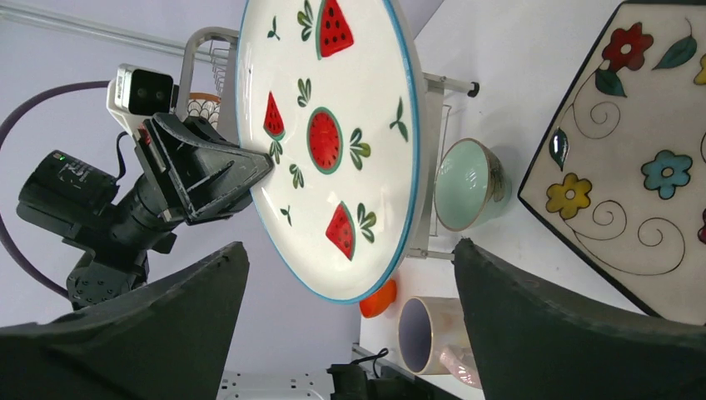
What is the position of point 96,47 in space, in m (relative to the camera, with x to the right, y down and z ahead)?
(-0.636, -0.386, 0.879)

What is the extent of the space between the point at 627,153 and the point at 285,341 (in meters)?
0.82

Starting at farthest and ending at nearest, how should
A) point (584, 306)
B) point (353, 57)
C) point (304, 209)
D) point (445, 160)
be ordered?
point (445, 160), point (304, 209), point (353, 57), point (584, 306)

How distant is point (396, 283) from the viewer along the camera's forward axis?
73.5 centimetres

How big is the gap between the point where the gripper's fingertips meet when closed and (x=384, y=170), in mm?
36

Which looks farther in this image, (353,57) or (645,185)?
(645,185)

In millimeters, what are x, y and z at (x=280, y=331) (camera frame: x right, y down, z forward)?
(-183, 321, 900)

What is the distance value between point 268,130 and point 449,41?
0.52 meters

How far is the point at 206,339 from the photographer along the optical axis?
0.11m

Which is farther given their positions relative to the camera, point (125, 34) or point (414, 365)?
point (125, 34)

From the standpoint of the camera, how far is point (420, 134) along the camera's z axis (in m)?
0.13

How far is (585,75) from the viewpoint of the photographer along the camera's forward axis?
346 millimetres

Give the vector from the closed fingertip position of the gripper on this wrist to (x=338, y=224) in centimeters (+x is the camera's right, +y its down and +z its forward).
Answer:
(-0.8, -0.5, 6.0)

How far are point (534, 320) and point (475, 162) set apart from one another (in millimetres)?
406

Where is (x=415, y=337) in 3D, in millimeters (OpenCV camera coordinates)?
(74, 162, 436)

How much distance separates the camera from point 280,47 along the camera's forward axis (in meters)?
0.23

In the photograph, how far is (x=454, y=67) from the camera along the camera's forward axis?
2.065 ft

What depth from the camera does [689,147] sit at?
0.868 feet

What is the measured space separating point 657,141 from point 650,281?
11.1 cm

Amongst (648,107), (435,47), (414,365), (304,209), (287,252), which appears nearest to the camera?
(304,209)

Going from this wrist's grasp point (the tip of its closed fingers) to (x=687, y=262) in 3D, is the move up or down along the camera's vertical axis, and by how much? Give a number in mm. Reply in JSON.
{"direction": "down", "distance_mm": 24}

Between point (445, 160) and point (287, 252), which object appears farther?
point (445, 160)

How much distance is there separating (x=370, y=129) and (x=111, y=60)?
3.279ft

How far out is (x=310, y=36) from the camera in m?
0.19

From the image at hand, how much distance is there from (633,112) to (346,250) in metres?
0.29

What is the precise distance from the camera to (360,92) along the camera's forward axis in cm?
16.2

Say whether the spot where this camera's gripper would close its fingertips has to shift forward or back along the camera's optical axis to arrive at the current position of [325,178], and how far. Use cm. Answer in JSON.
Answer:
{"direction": "forward", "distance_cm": 6.2}
